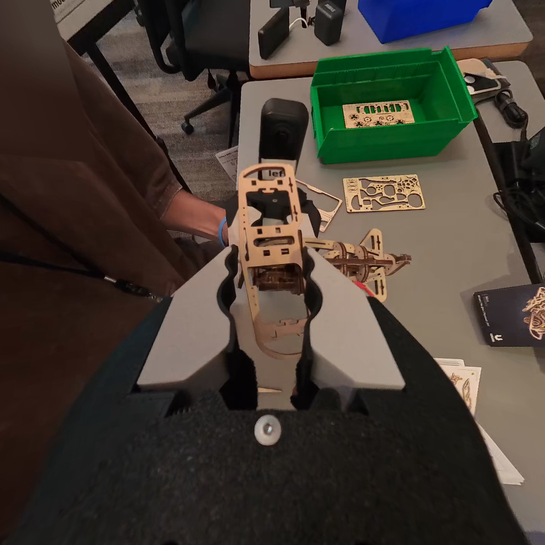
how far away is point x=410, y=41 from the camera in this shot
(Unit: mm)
approx. 633 mm
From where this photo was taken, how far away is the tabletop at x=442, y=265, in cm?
approx. 45 cm
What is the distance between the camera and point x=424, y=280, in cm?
approx. 45 cm
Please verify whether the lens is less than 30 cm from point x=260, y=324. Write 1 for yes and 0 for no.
1
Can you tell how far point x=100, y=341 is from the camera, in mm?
approx. 264 mm
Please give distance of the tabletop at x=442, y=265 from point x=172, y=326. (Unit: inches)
approx. 21 in
